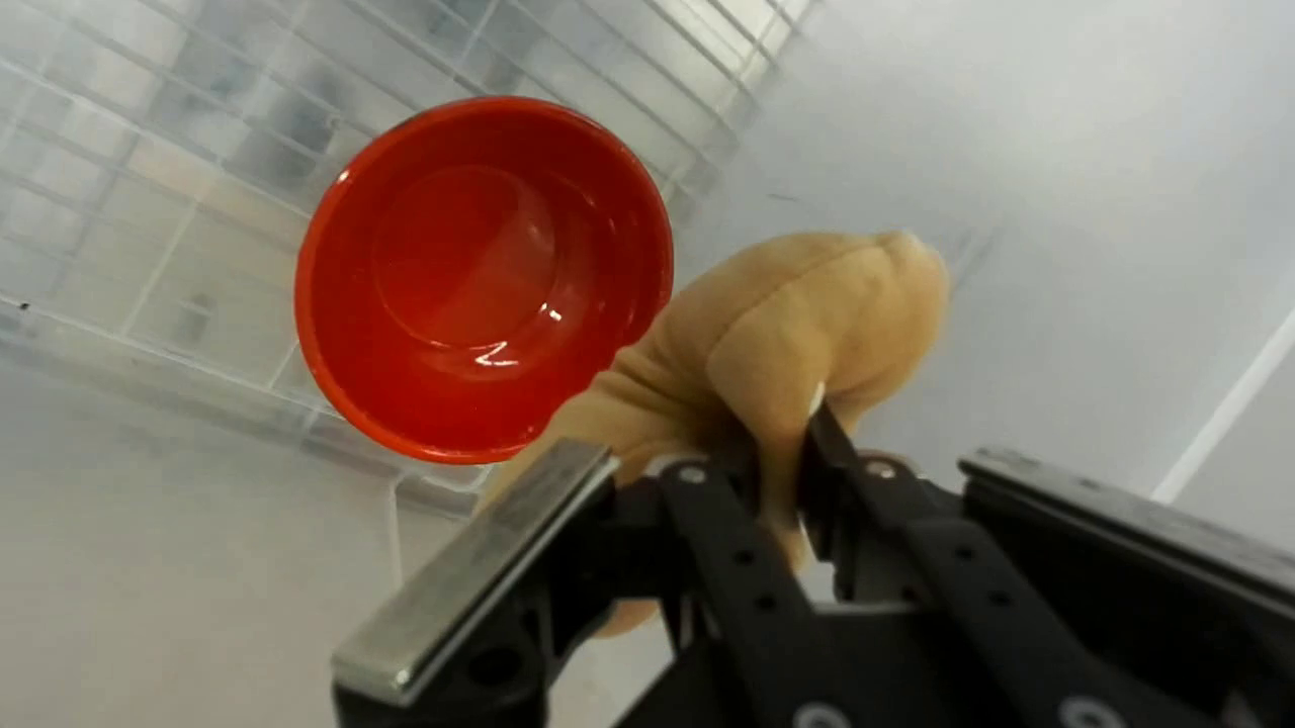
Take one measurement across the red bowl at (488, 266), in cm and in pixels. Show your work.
Actual size ~ 15.7 cm
Edges: (334, 404), (613, 135)
Size in the image = sqrt((613 - 334)**2 + (404 - 135)**2) = 388 px
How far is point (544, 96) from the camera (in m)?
0.338
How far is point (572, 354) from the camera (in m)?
0.359
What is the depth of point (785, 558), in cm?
9.7
